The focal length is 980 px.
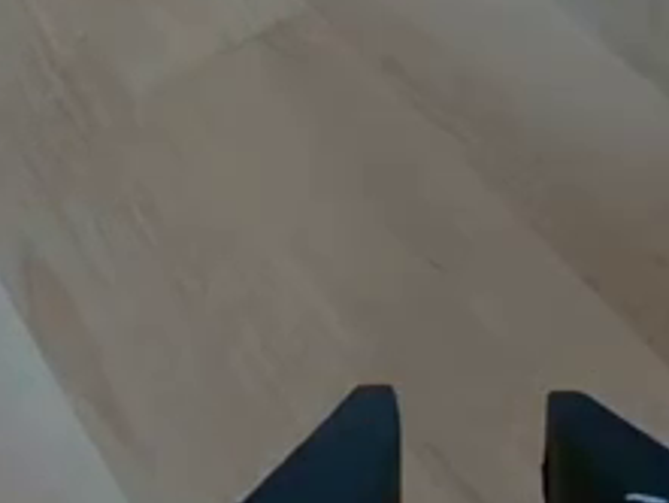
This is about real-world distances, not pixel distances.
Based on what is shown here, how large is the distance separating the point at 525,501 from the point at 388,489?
8.0 cm

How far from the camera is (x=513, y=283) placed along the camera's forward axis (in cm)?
18.0

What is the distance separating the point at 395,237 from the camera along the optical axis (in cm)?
18.8

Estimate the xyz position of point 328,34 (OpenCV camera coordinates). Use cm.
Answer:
(-0.1, -4.8, 21.9)

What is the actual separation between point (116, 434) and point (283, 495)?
9.8 centimetres

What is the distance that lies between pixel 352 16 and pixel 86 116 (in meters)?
0.062

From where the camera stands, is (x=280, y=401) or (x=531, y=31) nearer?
(x=280, y=401)

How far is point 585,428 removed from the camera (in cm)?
9.0

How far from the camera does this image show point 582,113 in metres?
0.201

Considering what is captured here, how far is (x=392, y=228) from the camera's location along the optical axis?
189mm

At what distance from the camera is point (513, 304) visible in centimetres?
17.8

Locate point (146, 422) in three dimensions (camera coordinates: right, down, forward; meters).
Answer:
(-0.032, 0.030, 0.171)

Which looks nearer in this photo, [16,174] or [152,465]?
[152,465]

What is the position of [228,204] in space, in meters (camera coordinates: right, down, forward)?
(-0.021, -0.009, 0.195)

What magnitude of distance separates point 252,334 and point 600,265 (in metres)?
0.065

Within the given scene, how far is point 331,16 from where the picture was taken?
0.729 feet

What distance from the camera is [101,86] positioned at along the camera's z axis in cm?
21.6

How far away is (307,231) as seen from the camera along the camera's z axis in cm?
19.0

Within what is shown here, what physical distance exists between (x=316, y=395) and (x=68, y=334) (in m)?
0.048

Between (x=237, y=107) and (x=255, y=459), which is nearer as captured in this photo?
(x=255, y=459)
